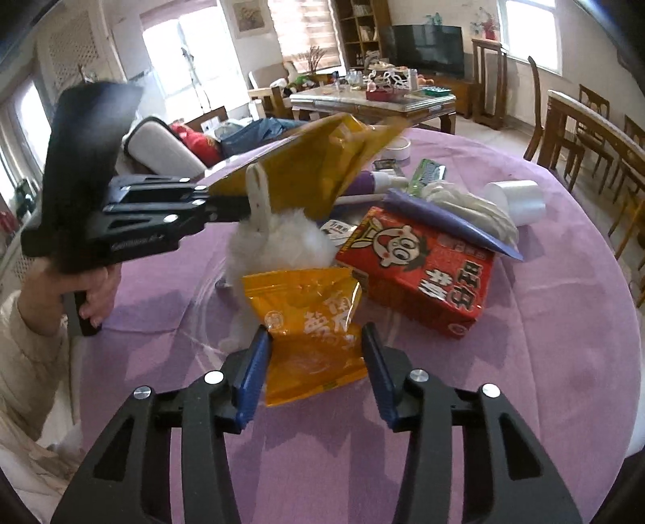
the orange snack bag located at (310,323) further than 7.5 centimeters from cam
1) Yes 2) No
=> 1
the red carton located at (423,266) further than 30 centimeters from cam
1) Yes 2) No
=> 2
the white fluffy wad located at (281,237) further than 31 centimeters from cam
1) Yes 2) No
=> 2
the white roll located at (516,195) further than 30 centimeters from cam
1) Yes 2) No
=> 2
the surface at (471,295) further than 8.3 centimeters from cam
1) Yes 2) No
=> 1
